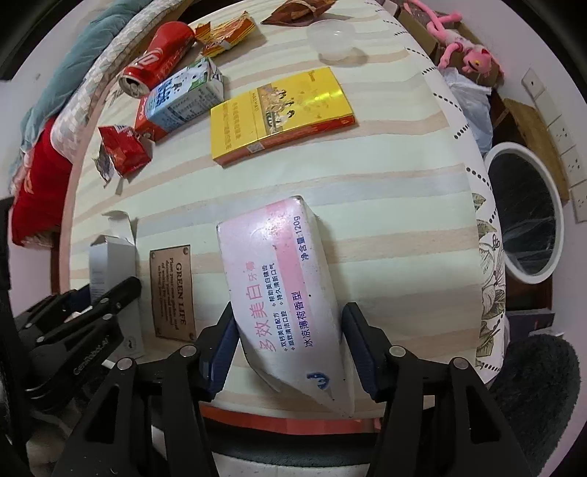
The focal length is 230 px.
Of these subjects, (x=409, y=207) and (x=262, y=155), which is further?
(x=262, y=155)

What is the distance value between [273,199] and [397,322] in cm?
10.7

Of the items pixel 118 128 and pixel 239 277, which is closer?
pixel 239 277

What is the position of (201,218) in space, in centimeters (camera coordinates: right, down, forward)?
(-6.5, -2.3, 15.5)

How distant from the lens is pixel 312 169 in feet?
0.450

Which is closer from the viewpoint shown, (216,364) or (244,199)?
(216,364)

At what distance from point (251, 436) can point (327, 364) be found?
190mm

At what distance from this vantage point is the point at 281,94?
5.39 inches

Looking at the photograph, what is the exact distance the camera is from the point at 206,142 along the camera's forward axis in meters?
0.162

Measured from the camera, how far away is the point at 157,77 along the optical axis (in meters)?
0.169

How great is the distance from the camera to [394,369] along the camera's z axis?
0.065 m

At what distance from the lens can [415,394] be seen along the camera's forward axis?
0.050 meters

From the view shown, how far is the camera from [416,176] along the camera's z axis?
0.120 metres

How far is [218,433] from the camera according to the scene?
0.616ft

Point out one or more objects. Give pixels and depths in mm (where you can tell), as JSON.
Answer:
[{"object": "pink toothpaste box", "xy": [278, 278], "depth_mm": 100}, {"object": "bin", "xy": [524, 212]}]

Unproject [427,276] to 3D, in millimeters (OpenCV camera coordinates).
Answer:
(80, 15, 114)

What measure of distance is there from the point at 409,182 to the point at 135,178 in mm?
241

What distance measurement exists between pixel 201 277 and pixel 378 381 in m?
0.130
